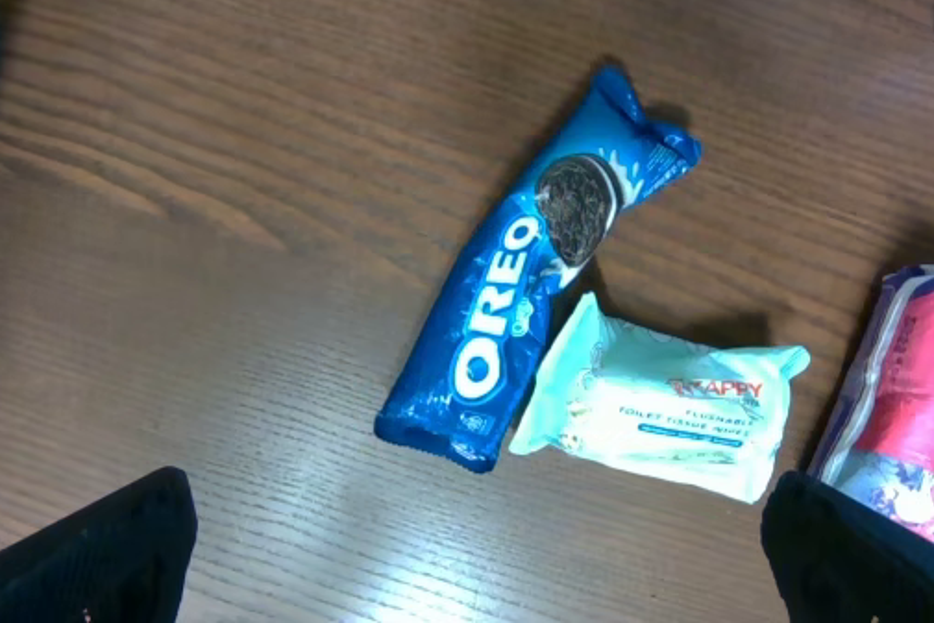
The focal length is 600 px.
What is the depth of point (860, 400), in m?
0.27
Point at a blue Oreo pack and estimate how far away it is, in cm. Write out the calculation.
Position in the image: (616, 154)
Endpoints: (417, 448), (643, 110)
Size in the image = sqrt((643 - 417)^2 + (448 - 110)^2) = 407 px
True size: about 18.8 cm
Distance from the camera = focal length * true size / size in the image = 600 * 18.8 / 407 = 27.7 cm
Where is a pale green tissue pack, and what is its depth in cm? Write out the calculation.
Position in the image: (663, 407)
Endpoints: (539, 370), (783, 431)
Size in the image = sqrt((783 - 539)^2 + (431 - 370)^2) = 252 px
True size: about 11.2 cm
Distance from the camera = focal length * true size / size in the image = 600 * 11.2 / 252 = 26.7 cm
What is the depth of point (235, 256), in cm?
29.1
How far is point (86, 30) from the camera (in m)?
0.28
